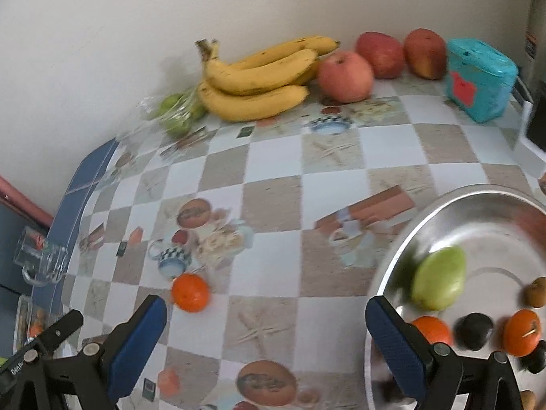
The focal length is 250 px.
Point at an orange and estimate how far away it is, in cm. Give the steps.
Location: (191, 292)
Opposite edges: (190, 273), (190, 312)
Size in the image = 312 − 273 = 39 px
Physical size ≈ 3.6 cm
Distance from the camera = focal length × physical size / size in the image = 250 × 3.6 / 39 = 23.1 cm
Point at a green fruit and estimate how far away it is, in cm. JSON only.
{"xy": [439, 279], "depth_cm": 13.2}
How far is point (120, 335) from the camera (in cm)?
7.2
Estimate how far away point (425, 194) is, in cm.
19.1
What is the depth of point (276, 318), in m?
0.199
